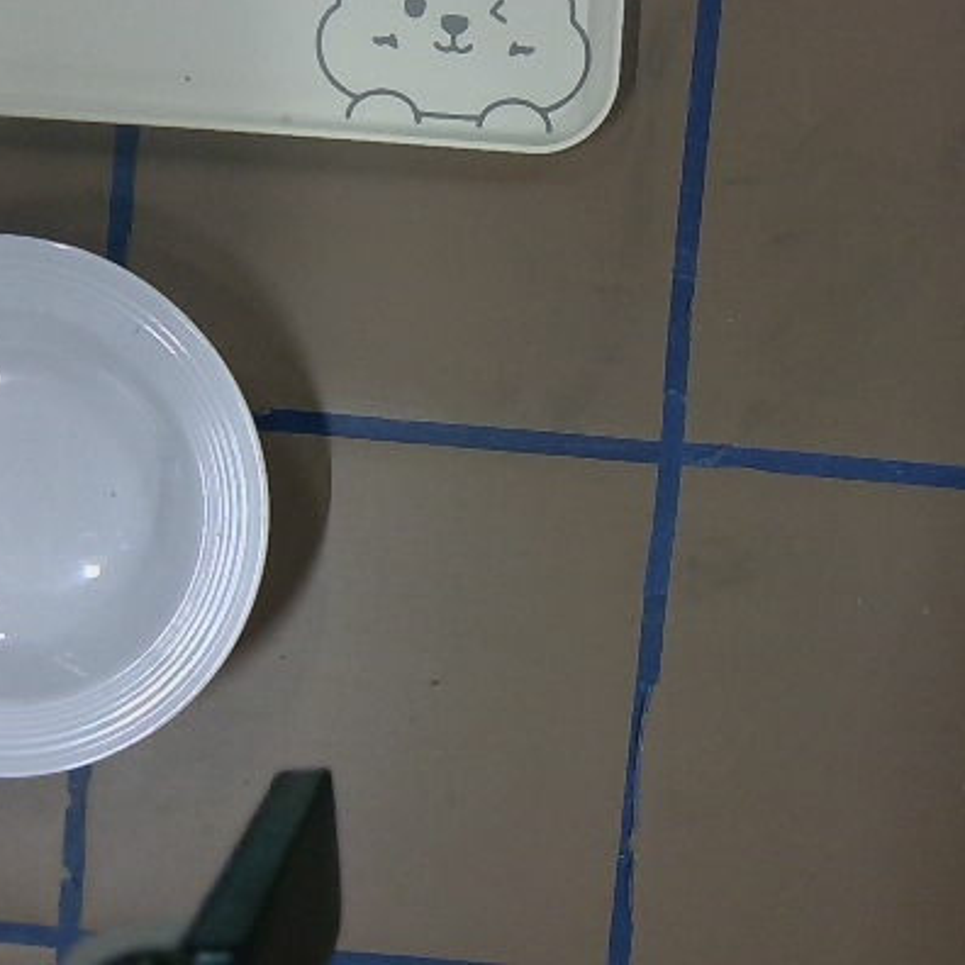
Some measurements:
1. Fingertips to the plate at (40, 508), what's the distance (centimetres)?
approx 41 centimetres
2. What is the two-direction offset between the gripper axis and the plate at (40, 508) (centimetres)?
left by 25 centimetres; down by 3 centimetres
